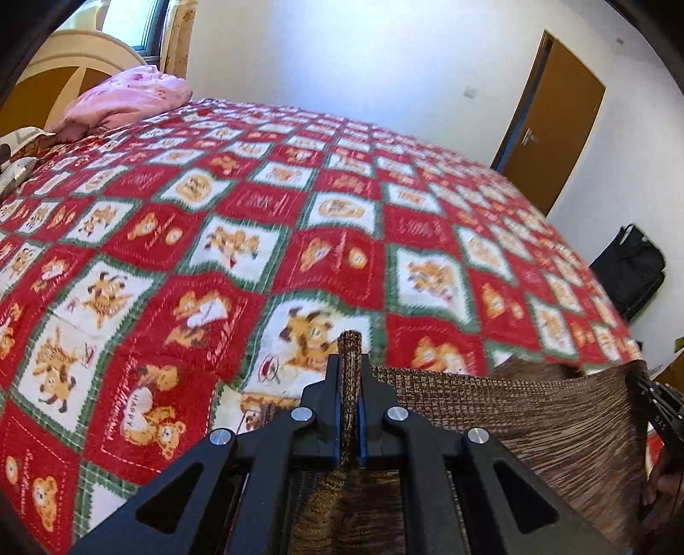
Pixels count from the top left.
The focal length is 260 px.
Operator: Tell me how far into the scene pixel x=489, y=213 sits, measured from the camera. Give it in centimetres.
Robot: Somewhere near 46.9 centimetres.
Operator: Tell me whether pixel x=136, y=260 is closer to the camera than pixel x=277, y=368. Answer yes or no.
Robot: No.
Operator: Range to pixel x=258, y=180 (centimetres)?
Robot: 32.2 centimetres, roughly.
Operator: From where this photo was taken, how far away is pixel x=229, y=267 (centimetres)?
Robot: It's roughly 19.9 centimetres from the lens.
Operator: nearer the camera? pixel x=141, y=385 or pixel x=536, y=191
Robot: Pixel x=141, y=385, by the look of it.
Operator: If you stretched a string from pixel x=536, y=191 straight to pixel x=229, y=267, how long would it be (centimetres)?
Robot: It's about 269.6 centimetres.
